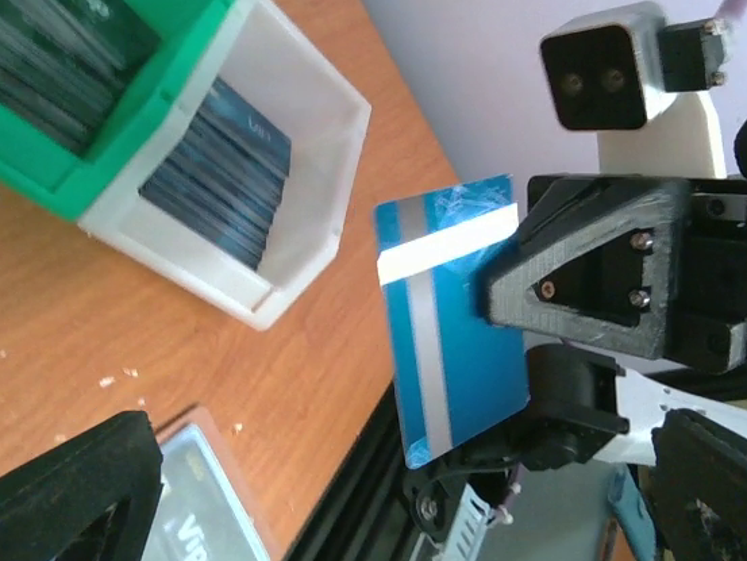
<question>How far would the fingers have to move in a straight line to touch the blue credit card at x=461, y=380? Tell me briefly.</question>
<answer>About 8 cm.</answer>
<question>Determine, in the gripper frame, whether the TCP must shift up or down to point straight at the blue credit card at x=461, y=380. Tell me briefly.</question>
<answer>It's down.</answer>
